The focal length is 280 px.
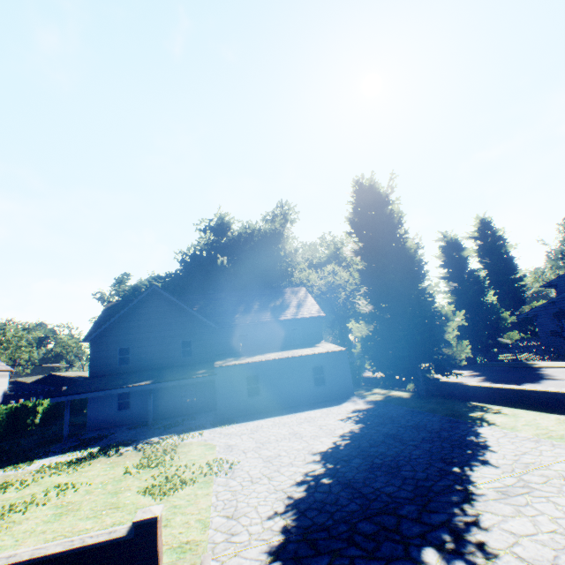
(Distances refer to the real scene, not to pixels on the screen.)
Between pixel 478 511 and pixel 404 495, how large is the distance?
1510 millimetres

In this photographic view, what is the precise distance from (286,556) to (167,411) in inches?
838

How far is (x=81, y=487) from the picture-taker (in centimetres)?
985

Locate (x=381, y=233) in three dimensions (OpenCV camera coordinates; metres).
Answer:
(6.83, -3.37, 19.44)

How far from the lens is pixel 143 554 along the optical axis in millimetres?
5004

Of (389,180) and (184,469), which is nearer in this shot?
(184,469)

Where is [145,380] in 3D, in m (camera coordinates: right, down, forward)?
(-9.68, 6.88, 19.92)

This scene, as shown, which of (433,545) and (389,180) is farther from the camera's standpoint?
(389,180)

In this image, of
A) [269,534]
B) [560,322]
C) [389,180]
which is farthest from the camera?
[560,322]

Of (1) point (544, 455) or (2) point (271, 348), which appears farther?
(2) point (271, 348)

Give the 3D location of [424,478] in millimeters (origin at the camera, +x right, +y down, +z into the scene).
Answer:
(3656, 5045, 7289)

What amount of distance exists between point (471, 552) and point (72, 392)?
21743 millimetres

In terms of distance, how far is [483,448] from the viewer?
859 cm

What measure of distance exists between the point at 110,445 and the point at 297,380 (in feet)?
39.3

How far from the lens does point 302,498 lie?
7.09 m

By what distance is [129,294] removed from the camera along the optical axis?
65750mm

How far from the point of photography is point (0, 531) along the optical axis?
741 cm

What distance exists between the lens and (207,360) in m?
24.9

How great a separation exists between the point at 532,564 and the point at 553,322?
3331 cm

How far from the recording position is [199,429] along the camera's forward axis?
1673cm

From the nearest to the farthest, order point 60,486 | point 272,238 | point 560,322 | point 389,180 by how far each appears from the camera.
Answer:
point 60,486, point 389,180, point 560,322, point 272,238

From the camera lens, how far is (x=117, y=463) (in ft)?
39.6

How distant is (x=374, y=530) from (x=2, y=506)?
11.7 metres
